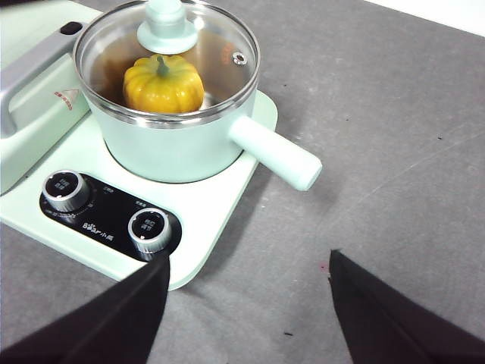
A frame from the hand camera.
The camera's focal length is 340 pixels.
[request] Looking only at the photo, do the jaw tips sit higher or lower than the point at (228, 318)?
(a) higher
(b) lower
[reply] (a)
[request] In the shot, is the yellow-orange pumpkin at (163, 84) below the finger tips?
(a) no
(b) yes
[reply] (a)
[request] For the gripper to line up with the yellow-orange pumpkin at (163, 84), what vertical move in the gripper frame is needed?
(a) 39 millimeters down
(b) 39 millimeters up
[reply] (b)
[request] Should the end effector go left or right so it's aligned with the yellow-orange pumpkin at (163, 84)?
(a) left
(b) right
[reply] (a)
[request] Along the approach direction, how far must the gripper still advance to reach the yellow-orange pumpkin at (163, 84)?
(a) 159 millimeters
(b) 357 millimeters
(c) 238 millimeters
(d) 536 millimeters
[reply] (c)
